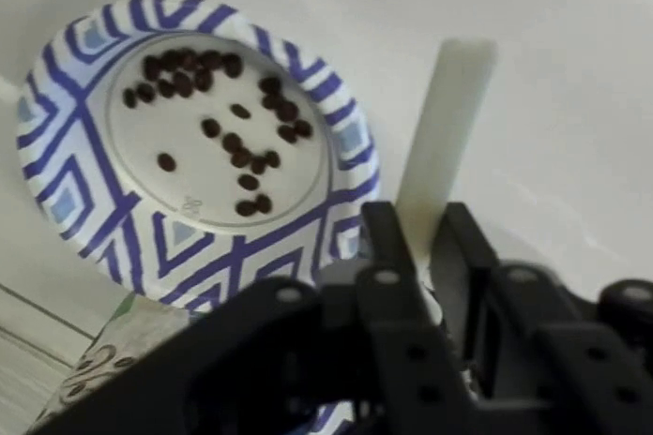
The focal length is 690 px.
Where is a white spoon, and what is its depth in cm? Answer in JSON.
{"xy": [445, 129], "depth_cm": 15.2}
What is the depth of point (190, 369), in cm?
10.0
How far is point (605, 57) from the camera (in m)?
0.26
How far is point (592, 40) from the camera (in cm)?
25.3
